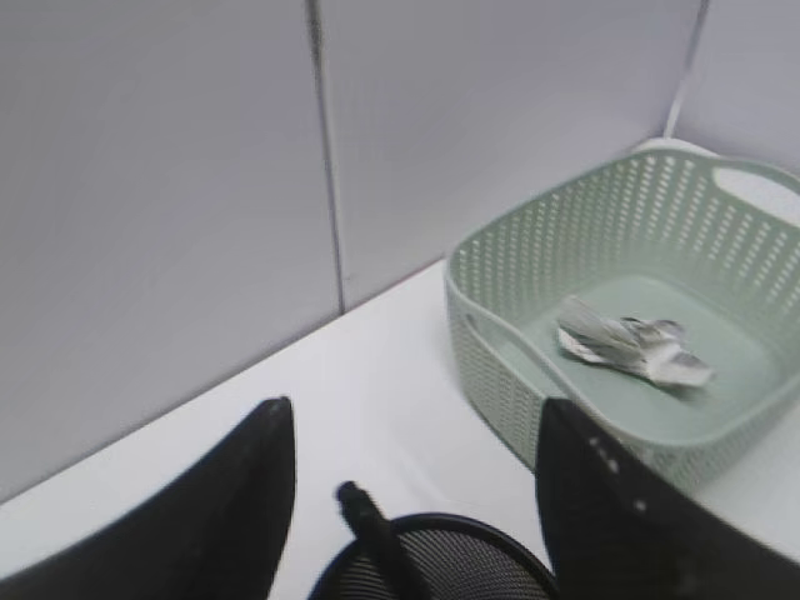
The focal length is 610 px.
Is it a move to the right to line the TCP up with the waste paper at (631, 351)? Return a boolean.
True
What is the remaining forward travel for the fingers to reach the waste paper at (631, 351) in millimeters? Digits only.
224
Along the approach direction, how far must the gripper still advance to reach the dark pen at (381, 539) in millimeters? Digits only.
54
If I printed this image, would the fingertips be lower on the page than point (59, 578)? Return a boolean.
False
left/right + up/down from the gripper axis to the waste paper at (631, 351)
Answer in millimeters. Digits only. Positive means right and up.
[133, -99]
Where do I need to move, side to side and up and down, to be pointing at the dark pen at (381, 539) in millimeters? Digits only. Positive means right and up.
[-8, -77]
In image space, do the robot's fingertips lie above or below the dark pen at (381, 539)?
Above
